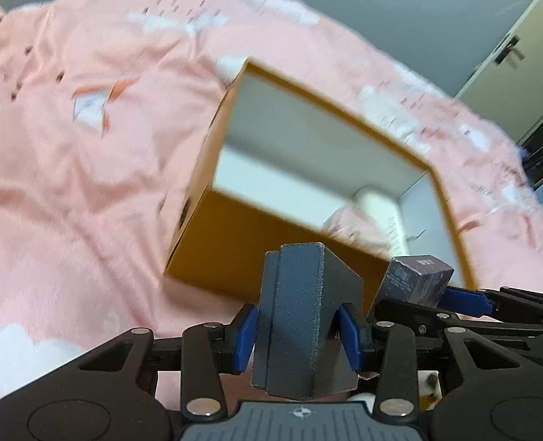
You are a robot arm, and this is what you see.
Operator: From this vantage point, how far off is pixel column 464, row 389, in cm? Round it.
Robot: 6 centimetres, roughly.
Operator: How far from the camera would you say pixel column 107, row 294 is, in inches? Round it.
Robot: Depth: 8 inches.
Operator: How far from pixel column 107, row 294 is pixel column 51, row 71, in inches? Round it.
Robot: About 15 inches.
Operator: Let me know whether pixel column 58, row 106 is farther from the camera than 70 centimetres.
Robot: No.
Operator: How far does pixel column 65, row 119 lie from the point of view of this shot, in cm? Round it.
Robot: Pixel column 65, row 119 sits about 30 centimetres away.
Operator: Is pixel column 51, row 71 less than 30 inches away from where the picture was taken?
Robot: Yes.
